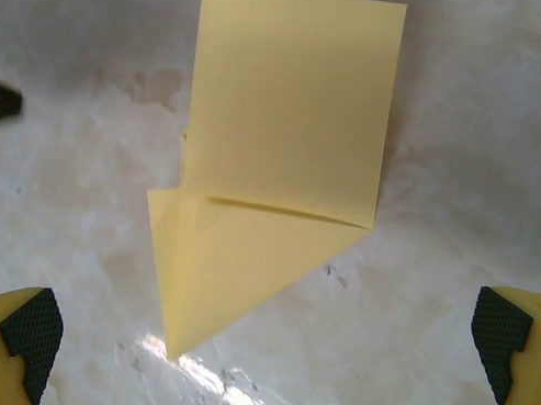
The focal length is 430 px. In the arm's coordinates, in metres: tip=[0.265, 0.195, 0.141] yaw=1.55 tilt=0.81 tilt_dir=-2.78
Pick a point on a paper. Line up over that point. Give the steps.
Paper: at (283, 146)
Where the gripper would land: (363, 288)
Gap right in the image ~ -0.027 m
Gap up in the image ~ 0.064 m
Image right, in the arm's axes = (cos(yaw), sin(yaw)) = (cos(1.55), sin(1.55)) = (0.021, 1.000)
Image up, in the arm's axes = (-sin(yaw), cos(yaw)) = (-1.000, 0.021)
Move = gap right * image right + gap up * image up = -0.027 * (0.021, 1.000) + 0.064 * (-1.000, 0.021) = (-0.065, -0.026) m
Goal = tip + move = (0.265, 0.195) + (-0.065, -0.026) = (0.200, 0.169) m
Distance to move = sqrt((-0.065)**2 + (-0.026)**2) = 0.070 m
Lined up to begin with (within 0.02 m)? 0.070 >= 0.02, so no
